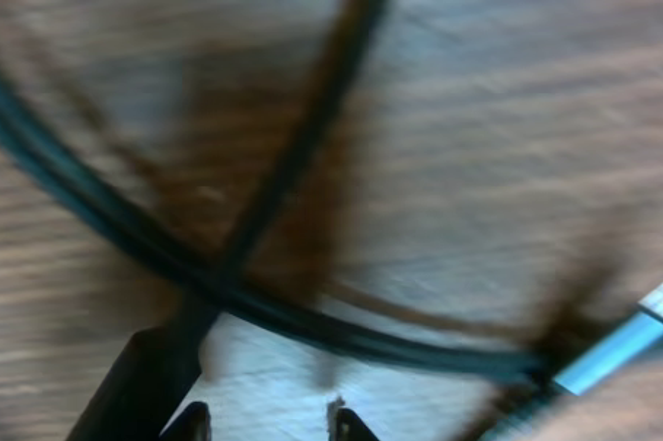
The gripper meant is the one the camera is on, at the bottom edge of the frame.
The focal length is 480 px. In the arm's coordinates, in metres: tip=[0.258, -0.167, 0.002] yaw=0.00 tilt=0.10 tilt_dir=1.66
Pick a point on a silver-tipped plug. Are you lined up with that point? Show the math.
Silver-tipped plug: pixel (653, 323)
Going straight down, the gripper lands at: (273, 393)
Gap right in the picture: about 0.079 m
Gap up in the picture: about 0.020 m
Picture right, in the arm's axes = (cos(yaw), sin(yaw)) = (cos(0.00), sin(0.00)) = (1.000, 0.000)
Picture up, in the arm's axes = (-sin(yaw), cos(yaw)) = (0.000, 1.000)
Move = gap right * picture right + gap up * picture up = 0.079 * (1.000, 0.000) + 0.020 * (0.000, 1.000) = (0.079, 0.020) m
New position = tip + move = (0.258, -0.167) + (0.079, 0.020) = (0.337, -0.147) m
Length of the move = sqrt(0.079^2 + 0.020^2) = 0.081 m
Lined up (within 0.02 m)? 0.081 >= 0.02, so no
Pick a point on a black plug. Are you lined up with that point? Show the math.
Black plug: pixel (133, 400)
Going straight down, the gripper lands at: (273, 393)
Gap right in the picture: about -0.025 m
Gap up in the picture: about 0.010 m
Picture right, in the arm's axes = (cos(yaw), sin(yaw)) = (cos(0.00), sin(0.00)) = (1.000, 0.000)
Picture up, in the arm's axes = (-sin(yaw), cos(yaw)) = (0.000, 1.000)
Move = gap right * picture right + gap up * picture up = -0.025 * (1.000, 0.000) + 0.010 * (0.000, 1.000) = (-0.025, 0.010) m
New position = tip + move = (0.258, -0.167) + (-0.025, 0.010) = (0.233, -0.157) m
Length of the move = sqrt((-0.025)^2 + 0.010^2) = 0.027 m
Lined up (within 0.02 m)? 0.027 >= 0.02, so no
